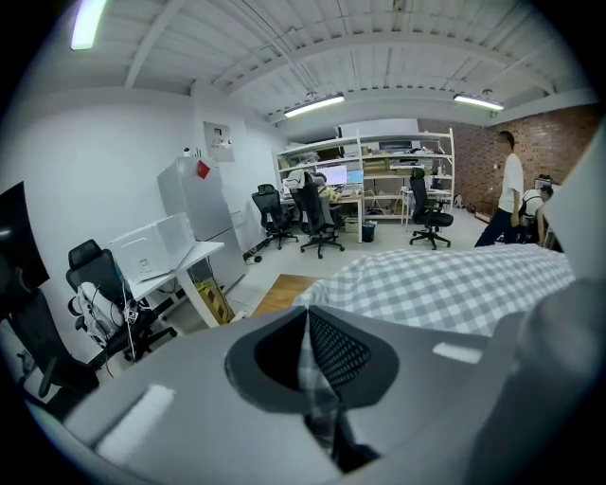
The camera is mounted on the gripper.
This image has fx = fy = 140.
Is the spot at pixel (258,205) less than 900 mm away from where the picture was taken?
Nope.
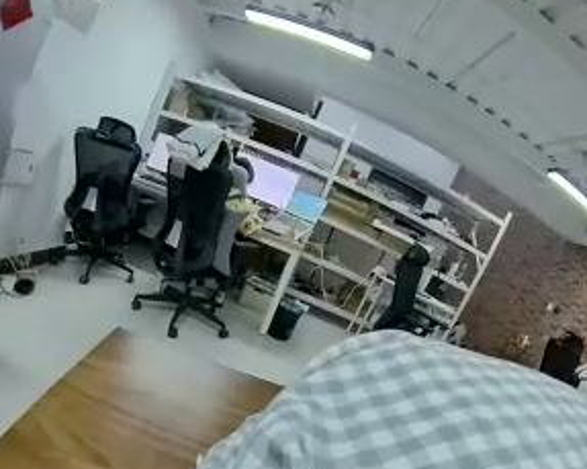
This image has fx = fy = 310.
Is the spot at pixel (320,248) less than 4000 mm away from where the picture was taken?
Yep.
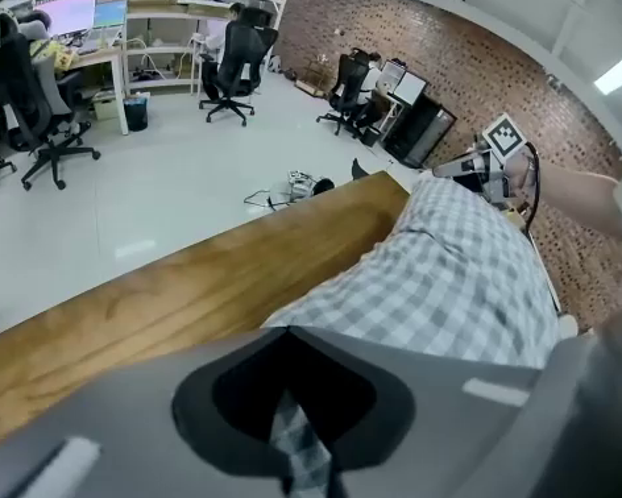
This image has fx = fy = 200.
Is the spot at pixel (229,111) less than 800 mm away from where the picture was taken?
Nope.
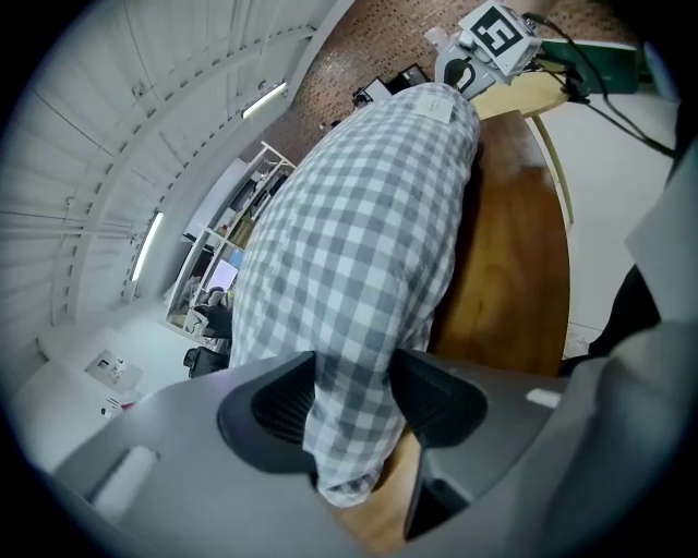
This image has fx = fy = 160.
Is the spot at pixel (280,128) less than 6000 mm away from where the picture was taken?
Yep.
